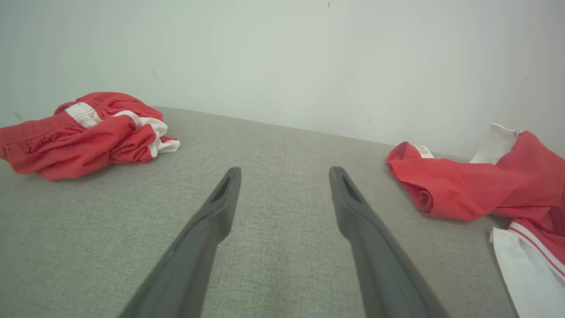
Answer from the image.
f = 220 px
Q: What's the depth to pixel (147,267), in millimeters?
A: 165
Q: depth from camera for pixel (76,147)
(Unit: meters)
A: 0.219
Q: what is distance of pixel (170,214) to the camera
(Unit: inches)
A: 8.2
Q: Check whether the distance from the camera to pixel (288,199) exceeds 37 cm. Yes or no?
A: No
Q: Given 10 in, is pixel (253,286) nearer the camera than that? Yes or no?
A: Yes
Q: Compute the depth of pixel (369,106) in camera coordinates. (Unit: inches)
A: 23.1
